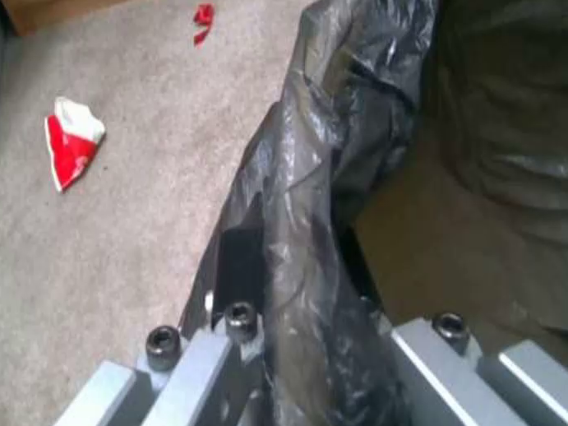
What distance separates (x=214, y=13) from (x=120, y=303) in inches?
22.69

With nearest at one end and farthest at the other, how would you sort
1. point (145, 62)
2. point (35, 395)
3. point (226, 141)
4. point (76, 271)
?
point (35, 395) < point (76, 271) < point (226, 141) < point (145, 62)

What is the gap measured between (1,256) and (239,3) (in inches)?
24.79

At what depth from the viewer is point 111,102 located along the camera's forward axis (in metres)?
0.81

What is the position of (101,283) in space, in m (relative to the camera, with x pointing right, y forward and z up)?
(-0.277, 0.592, -0.080)

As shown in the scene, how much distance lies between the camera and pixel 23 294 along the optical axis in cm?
59.9

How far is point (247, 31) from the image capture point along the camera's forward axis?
860mm

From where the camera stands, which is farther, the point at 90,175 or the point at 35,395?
the point at 90,175

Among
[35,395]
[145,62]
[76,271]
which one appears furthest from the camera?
[145,62]

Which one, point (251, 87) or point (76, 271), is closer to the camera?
point (76, 271)

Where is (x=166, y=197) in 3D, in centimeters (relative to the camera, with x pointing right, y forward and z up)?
(-19.5, 65.7, 1.9)

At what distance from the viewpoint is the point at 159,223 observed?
63.3cm

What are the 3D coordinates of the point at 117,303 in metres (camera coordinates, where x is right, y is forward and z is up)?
(-0.241, 0.568, -0.098)

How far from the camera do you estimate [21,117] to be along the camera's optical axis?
2.710 feet

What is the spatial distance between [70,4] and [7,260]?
615mm

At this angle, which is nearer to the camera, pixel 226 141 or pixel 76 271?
pixel 76 271

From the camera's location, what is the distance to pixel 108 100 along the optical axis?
0.82m

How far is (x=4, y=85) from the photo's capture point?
2.936 ft

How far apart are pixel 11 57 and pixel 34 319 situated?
2.118 feet

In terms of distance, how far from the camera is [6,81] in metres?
0.90

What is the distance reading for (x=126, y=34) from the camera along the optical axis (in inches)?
36.86

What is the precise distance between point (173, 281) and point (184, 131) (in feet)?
0.80

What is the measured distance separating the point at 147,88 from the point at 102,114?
101 mm
